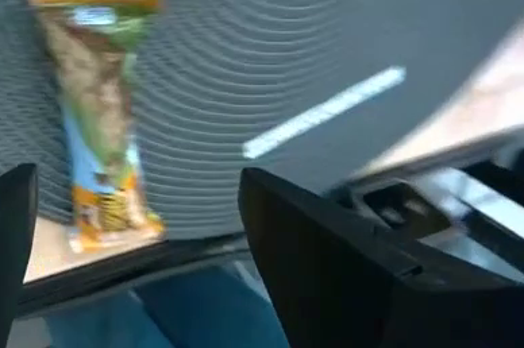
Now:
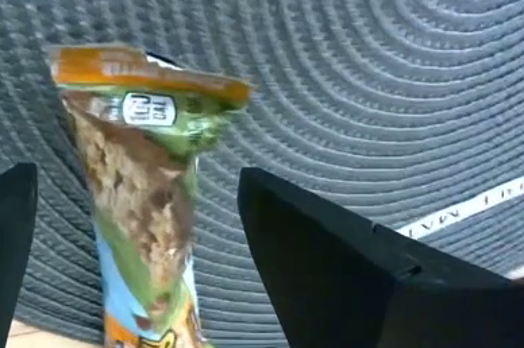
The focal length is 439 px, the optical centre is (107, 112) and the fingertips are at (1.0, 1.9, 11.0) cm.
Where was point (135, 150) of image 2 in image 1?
[87, 42]
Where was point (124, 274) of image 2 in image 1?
[85, 139]
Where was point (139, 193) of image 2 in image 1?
[92, 73]
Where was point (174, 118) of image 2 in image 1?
[112, 20]
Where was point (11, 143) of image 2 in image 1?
[1, 52]
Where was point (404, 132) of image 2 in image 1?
[278, 45]
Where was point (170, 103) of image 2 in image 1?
[110, 10]
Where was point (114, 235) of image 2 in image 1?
[76, 107]
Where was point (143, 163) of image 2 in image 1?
[93, 51]
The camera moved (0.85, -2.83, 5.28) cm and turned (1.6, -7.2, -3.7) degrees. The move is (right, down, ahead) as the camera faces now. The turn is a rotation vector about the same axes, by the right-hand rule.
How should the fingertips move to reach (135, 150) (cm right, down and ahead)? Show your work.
In image 1: (87, 42)
Lens distortion: small
With the camera's turn undone = (87, 42) rotated by (-1.6, 7.2, 3.7) degrees = (146, 55)
Shift in y = 55 - 150 = -95 px
Pixels from centre = 55 - 112 = -57 px
Depth = (focal length * move down - pixels from centre * move ahead) / shift = (439 * (-2.83) - (-57) * 5.28) / (-95) = (-1242.37 - (-300.96)) / (-95) = -941.41 / (-95) = 9.9 cm
Right of the camera = (x - centre x) * depth / focal length = (135 - 107) * 9.9 / 439 = 0.6 cm
Down from the camera = (y - centre y) * depth / focal length = (150 - 112) * 9.9 / 439 = 0.9 cm
Offset = (right, down, depth) - fingertips = (0.6, 0.9, 9.9) - (1.0, 1.9, 11.0) = (-0.4, -1.0, -1.1) cm
Would the fingertips close on that exact spot? maybe
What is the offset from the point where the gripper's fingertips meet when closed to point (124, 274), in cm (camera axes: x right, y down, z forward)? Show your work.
In image 1: (85, 139)
Lens distortion: small
With the camera's turn undone = (85, 139) rotated by (-1.6, 7.2, 3.7) degrees = (138, 152)
Shift in y = 152 - 274 = -122 px
Pixels from centre = 152 - 112 = 40 px
Depth = (focal length * move down - pixels from centre * move ahead) / shift = (439 * (-2.83) - 40 * 5.28) / (-122) = (-1242.37 - 211.2) / (-122) = -1453.57 / (-122) = 11.9 cm
Right of the camera = (x - centre x) * depth / focal length = (124 - 107) * 11.9 / 439 = 0.5 cm
Down from the camera = (y - centre y) * depth / focal length = (274 - 112) * 11.9 / 439 = 4.4 cm
Offset = (right, down, depth) - fingertips = (0.5, 4.4, 11.9) - (1.0, 1.9, 11.0) = (-0.5, 2.5, 0.9) cm
Would the fingertips close on that exact spot? no
